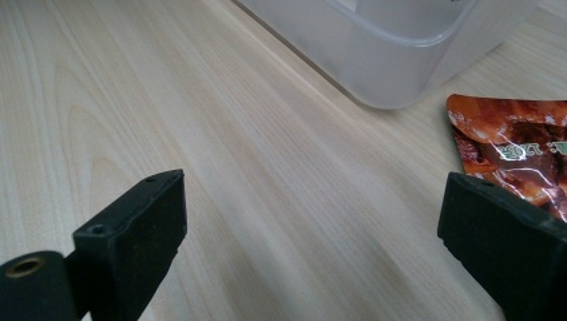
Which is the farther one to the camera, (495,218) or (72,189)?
(72,189)

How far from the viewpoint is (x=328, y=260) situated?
11.7 centimetres

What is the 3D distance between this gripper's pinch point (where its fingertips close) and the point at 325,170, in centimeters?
2.9

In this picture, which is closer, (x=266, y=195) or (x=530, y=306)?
(x=530, y=306)

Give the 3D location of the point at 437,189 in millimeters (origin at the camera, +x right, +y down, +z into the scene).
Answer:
(71, 13, 134)

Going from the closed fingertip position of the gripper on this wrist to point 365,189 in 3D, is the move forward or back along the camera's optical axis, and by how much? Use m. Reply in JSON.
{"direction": "forward", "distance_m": 0.021}

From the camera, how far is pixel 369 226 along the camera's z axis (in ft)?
0.408

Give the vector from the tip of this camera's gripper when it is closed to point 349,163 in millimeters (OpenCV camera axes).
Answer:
(23, -5, 29)

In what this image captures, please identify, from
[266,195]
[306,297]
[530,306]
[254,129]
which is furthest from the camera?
[254,129]

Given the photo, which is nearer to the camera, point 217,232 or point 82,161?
point 217,232

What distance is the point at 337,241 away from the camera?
121mm

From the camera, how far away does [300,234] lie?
0.402 ft

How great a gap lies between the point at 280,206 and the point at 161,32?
152 millimetres

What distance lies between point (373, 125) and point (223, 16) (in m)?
0.134

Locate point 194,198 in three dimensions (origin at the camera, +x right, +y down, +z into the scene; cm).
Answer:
(-4.0, 1.7, 13.2)

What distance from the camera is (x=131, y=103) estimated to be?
163 mm

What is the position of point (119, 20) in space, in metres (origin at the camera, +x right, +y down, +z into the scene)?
(-0.117, -0.100, 0.207)

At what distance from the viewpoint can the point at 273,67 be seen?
0.584 feet

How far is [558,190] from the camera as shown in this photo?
0.129 m

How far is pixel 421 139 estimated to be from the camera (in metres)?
0.149

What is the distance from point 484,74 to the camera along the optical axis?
0.176 m

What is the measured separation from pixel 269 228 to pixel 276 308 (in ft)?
0.102

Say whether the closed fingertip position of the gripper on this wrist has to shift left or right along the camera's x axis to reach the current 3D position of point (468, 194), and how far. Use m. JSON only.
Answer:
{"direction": "right", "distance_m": 0.041}

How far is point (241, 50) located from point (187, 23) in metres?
0.050

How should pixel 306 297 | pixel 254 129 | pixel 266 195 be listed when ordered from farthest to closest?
1. pixel 254 129
2. pixel 266 195
3. pixel 306 297

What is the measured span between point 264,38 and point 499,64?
5.91 inches

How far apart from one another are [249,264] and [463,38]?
0.130 meters
